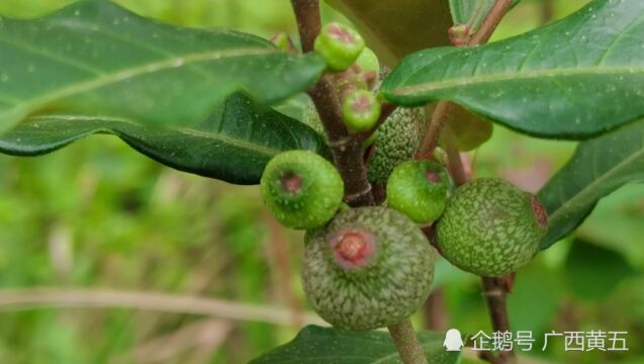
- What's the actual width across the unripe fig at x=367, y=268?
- 16 millimeters
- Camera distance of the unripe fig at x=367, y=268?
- 168 millimeters
